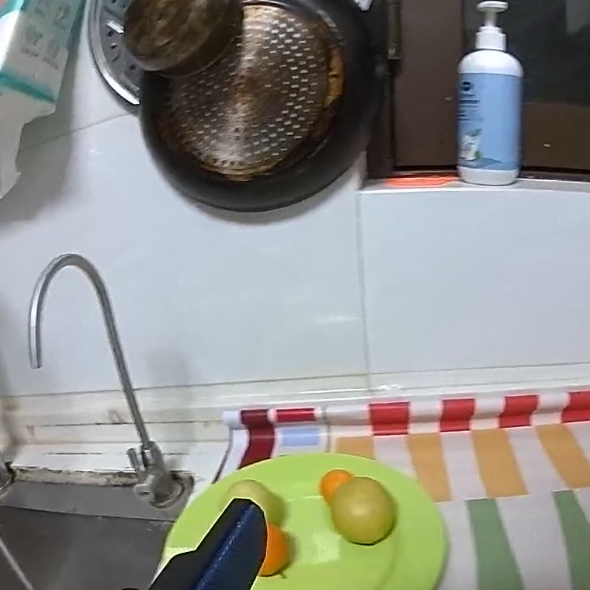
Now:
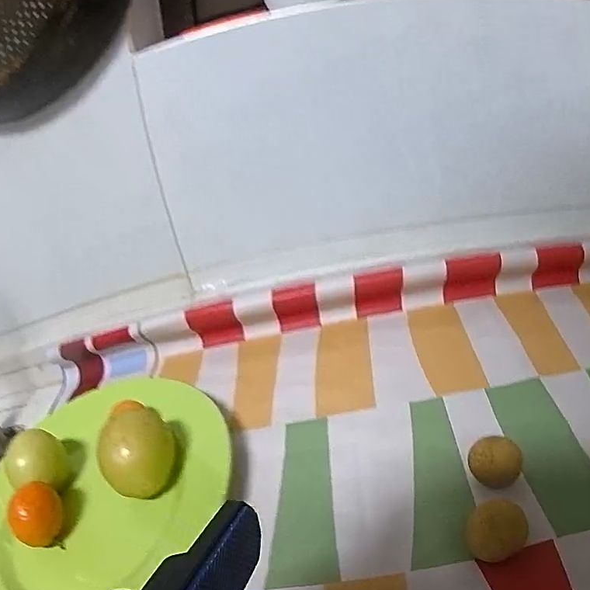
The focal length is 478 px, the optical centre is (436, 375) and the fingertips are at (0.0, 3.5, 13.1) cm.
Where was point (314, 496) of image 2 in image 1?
[499, 550]
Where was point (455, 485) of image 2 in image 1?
out of view
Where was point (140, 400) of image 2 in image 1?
[349, 470]
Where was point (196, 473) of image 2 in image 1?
[411, 530]
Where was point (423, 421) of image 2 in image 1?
[563, 505]
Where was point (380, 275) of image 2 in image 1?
[523, 399]
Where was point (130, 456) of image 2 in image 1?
[371, 513]
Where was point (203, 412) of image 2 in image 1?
[403, 485]
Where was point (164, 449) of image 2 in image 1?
[390, 511]
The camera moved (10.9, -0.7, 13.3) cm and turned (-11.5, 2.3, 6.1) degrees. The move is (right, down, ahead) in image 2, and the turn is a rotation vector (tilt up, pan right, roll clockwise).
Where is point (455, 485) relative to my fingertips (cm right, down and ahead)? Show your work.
Same point in image 1: out of view, so can't triangulate
Depth by eye ≈ 24.2 cm
Right of the camera = (x - centre x) * depth / focal length = (455 - 436) * 24.2 / 478 = 1.0 cm
Down from the camera = (y - centre y) * depth / focal length = (485 - 375) * 24.2 / 478 = 5.6 cm
From the fingertips = (right, down, depth) - fingertips = (1.0, 5.6, 24.2) - (0.0, 3.5, 13.1) = (1.0, 2.1, 11.1) cm
Would the fingertips close on that exact spot? no
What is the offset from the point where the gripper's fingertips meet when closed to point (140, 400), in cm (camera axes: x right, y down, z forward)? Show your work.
Same point in image 1: (349, 470)
Lens distortion: too large to triangulate
Depth by eye ≈ 29.1 cm
Right of the camera ≈ -20.9 cm
Down from the camera ≈ 1.8 cm
From the fingertips = (right, down, depth) - fingertips = (-20.9, 1.8, 29.1) - (0.0, 3.5, 13.1) = (-20.9, -1.7, 16.0) cm
Would the fingertips close on that exact spot? no
